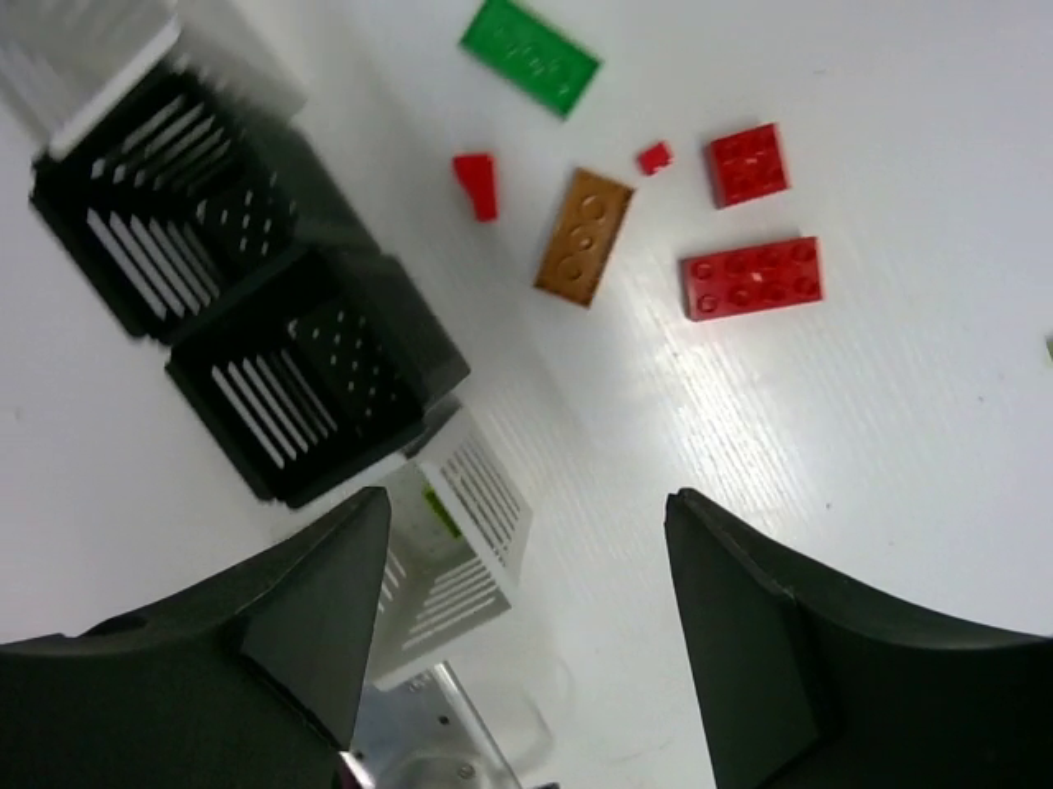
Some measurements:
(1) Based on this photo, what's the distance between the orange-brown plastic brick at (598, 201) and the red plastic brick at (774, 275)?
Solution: 94 mm or so.
